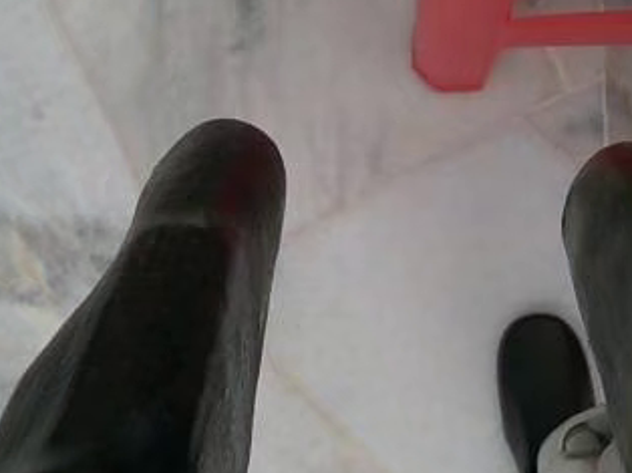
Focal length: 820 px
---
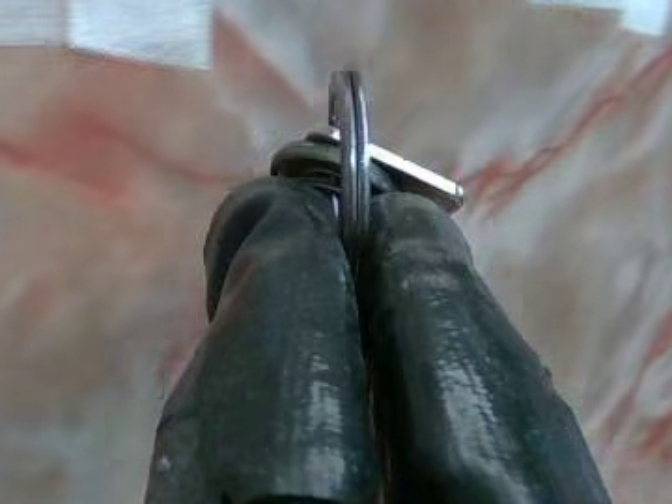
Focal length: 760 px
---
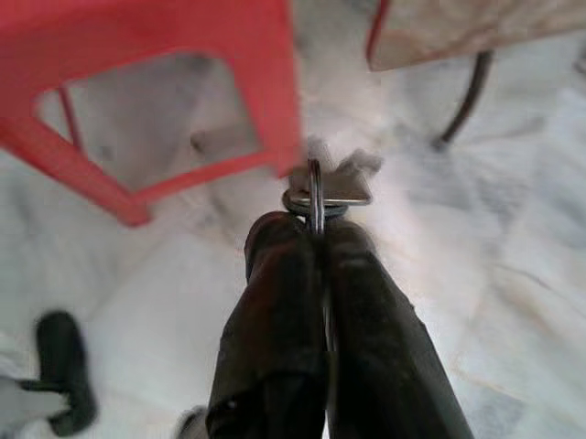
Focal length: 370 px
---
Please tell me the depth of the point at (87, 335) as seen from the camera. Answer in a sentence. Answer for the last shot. Measured from the camera, the point at (87, 335) is 61.4 cm away.
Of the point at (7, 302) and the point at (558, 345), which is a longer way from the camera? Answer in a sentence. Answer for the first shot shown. Of the point at (7, 302) and the point at (558, 345), the camera is farther from the point at (7, 302).
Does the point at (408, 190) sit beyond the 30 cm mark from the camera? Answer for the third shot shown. Yes.
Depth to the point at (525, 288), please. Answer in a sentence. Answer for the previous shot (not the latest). The point at (525, 288) sits 28.1 cm from the camera.
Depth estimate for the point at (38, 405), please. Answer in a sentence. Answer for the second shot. The distance from the camera to the point at (38, 405) is 16.5 cm.
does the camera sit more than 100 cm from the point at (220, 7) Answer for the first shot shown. No.
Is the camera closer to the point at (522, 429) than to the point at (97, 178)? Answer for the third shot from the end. Yes.
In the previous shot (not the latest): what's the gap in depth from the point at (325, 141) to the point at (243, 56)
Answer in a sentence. Relative to the point at (325, 141), the point at (243, 56) is further back by 5.9 cm.
